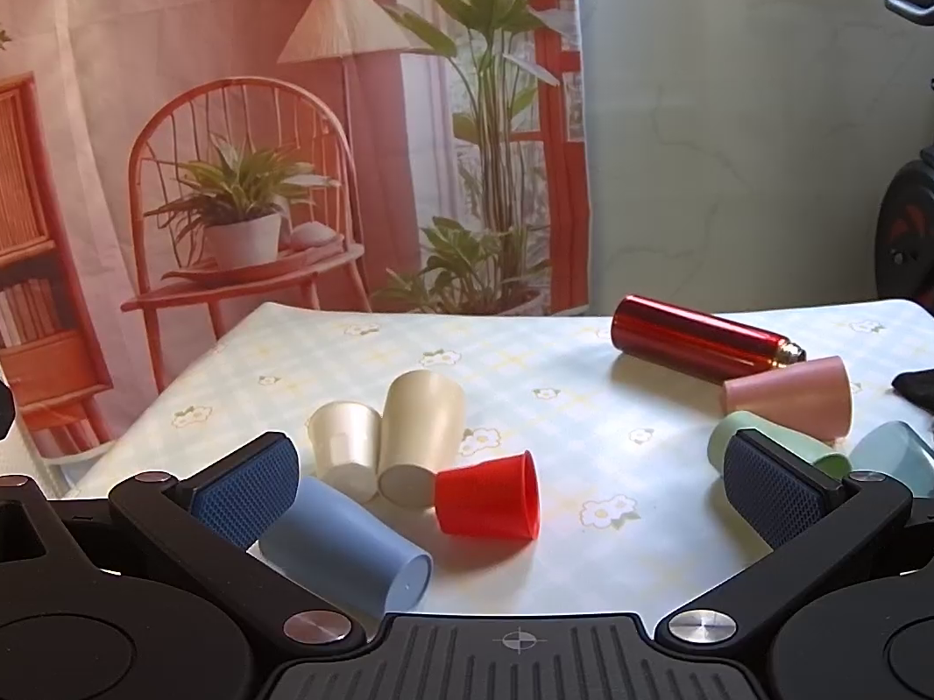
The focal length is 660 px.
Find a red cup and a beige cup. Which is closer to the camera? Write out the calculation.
Red cup: pixel (485, 502), depth ≈ 41.0 cm
Beige cup: pixel (421, 419), depth ≈ 48.2 cm
Compare the depths: 41.0 < 48.2
Closer to the camera: red cup
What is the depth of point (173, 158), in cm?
93.4
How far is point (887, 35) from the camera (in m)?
1.320
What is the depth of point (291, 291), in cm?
110.5
